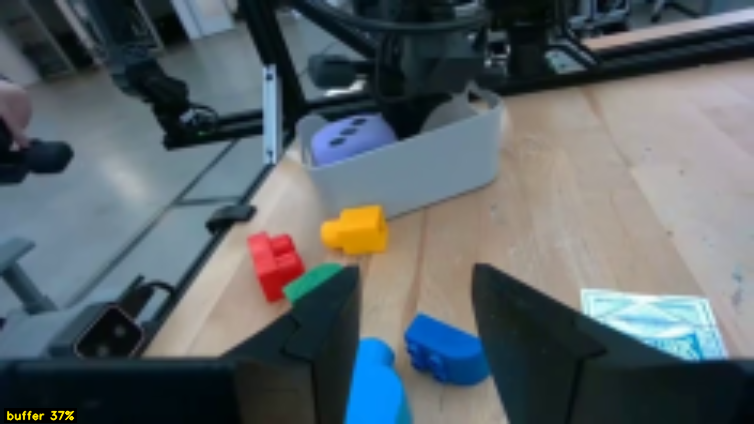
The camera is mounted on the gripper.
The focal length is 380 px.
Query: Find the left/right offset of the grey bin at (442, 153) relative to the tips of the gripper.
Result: right by 46 mm
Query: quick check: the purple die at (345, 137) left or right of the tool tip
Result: left
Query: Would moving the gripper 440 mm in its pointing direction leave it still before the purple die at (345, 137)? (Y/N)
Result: N
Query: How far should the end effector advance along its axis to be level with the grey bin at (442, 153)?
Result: 242 mm
